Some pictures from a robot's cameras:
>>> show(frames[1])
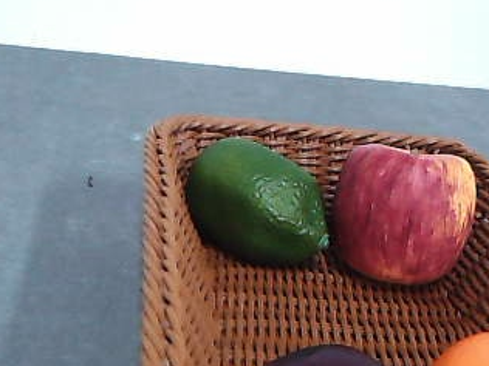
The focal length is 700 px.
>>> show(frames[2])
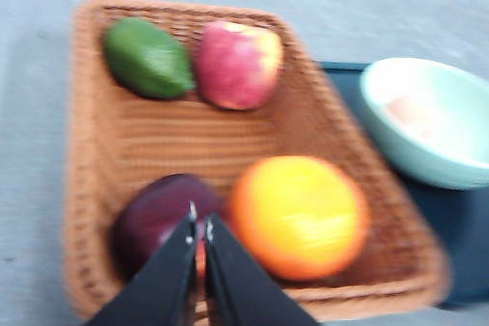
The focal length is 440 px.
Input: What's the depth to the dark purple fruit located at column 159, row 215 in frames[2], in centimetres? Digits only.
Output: 22.4
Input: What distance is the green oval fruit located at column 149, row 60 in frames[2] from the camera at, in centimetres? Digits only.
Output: 35.0
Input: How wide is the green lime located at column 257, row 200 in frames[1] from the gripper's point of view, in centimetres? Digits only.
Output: 5.8
